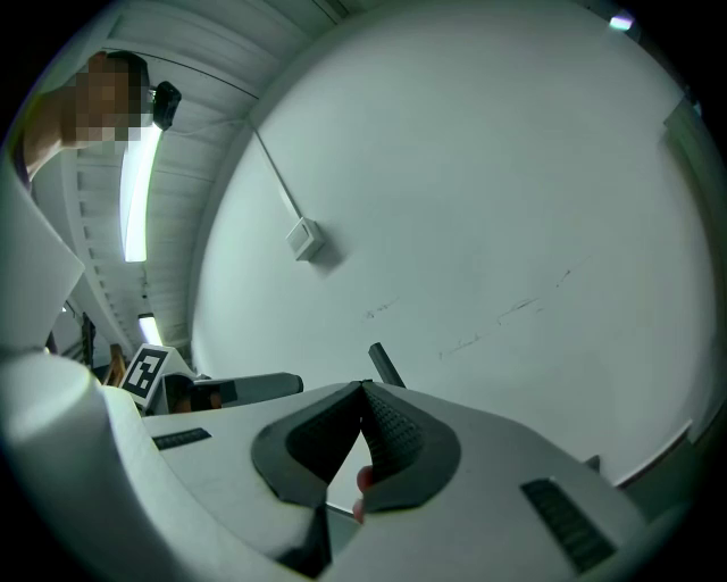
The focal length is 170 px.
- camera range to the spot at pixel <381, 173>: 35.1cm
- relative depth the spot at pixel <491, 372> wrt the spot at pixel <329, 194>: -14.5cm
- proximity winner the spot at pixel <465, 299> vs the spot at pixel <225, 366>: the spot at pixel <465, 299>
